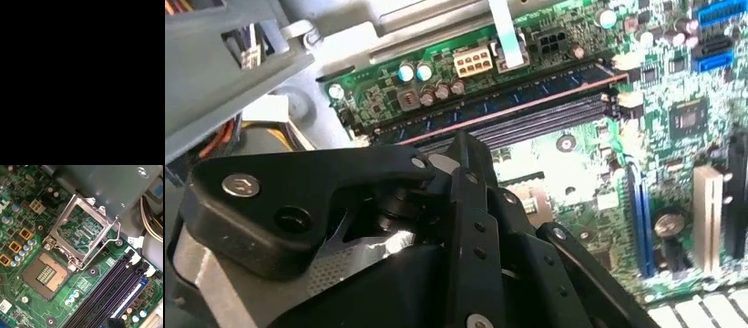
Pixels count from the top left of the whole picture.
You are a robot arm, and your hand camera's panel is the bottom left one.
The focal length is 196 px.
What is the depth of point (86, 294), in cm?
22.1
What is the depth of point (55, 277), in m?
0.217
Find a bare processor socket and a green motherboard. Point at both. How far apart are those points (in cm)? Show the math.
Bare processor socket: pixel (47, 275), depth ≈ 21.8 cm
Green motherboard: pixel (7, 274), depth ≈ 21.7 cm
Gap in the image plane ≈ 4.5 cm
Depth gap = 21.8 - 21.7 = 0.1 cm
Straight-line distance = sqrt(gap in the image plane^2 + depth gap^2) = sqrt(4.5^2 + 0.1^2) = 4.5 cm
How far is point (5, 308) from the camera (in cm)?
22.0
